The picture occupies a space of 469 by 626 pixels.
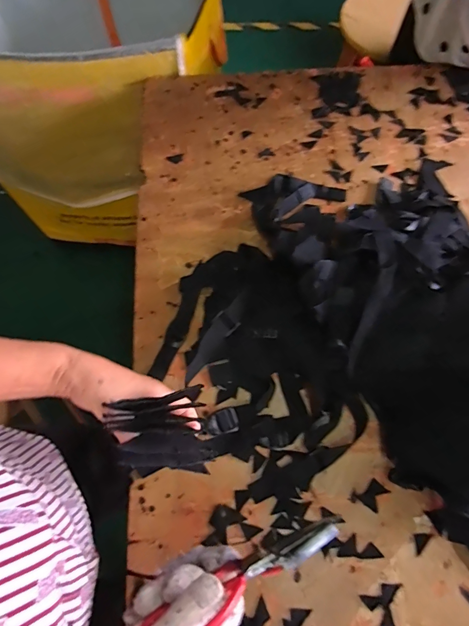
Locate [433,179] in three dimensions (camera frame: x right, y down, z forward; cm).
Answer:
(34.0, -22.8, 66.1)

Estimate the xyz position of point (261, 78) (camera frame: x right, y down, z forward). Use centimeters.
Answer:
(5.2, -45.6, 75.0)

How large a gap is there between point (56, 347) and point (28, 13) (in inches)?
50.05

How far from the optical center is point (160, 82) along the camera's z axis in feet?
2.49

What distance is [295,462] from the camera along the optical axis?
0.51 meters

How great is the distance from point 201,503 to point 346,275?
1.162 ft

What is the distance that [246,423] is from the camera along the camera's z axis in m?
0.52

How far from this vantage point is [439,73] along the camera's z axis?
2.460 feet

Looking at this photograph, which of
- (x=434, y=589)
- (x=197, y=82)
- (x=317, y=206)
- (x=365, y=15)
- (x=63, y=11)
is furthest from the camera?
(x=63, y=11)

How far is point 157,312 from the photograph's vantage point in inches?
23.15

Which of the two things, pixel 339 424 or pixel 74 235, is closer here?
pixel 339 424

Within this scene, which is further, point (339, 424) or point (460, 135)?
point (460, 135)

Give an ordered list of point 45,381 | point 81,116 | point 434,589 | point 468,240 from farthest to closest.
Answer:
1. point 81,116
2. point 468,240
3. point 434,589
4. point 45,381

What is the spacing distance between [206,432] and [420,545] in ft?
0.98

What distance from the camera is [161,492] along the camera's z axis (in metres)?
0.51

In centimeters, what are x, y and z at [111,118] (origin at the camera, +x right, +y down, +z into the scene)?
(-26.9, -42.4, 84.1)

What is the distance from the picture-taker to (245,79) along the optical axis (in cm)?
74.3

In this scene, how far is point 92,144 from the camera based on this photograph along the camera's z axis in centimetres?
89.6

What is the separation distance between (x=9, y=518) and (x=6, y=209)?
156.2 cm

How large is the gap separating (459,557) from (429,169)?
58.3cm

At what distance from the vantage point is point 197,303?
1.912ft

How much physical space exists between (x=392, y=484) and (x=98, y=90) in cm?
87.2

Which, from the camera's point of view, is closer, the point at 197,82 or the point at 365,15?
the point at 197,82
